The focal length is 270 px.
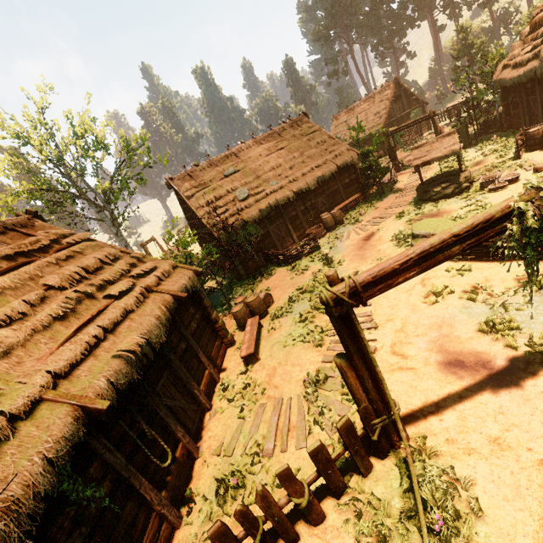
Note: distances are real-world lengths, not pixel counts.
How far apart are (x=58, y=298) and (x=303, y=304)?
8.08 metres

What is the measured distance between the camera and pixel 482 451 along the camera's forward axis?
4.54m

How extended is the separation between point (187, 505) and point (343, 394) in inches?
169

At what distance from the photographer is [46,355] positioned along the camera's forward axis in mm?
5230

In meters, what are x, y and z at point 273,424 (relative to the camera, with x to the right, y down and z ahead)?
(0.05, 3.87, 6.86)

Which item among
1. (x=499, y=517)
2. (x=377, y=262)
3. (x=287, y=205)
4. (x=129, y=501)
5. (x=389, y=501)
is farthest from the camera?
(x=287, y=205)

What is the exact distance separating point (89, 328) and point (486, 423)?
809 cm

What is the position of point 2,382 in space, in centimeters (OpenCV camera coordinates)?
(-453, 186, 457)

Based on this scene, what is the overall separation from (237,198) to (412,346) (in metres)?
13.9

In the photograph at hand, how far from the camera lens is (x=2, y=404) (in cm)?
416

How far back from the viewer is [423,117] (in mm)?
21219

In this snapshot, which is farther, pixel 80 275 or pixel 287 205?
pixel 287 205

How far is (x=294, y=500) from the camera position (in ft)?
14.4

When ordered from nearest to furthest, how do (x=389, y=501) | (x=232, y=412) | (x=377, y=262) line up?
1. (x=389, y=501)
2. (x=232, y=412)
3. (x=377, y=262)

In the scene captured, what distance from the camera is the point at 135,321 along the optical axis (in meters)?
6.89

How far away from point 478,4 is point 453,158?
4518 centimetres

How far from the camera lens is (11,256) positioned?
7543 millimetres

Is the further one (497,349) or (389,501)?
(497,349)

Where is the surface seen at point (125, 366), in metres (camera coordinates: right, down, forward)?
(-3.09, 2.03, 5.76)

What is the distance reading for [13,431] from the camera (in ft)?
13.3

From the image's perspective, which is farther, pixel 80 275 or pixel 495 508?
pixel 80 275

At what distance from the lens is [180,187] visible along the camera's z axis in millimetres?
18625

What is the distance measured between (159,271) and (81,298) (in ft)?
8.35
